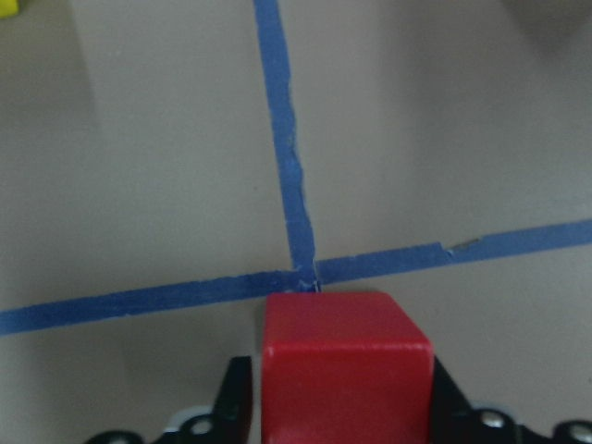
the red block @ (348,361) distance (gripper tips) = 0.04 meters.
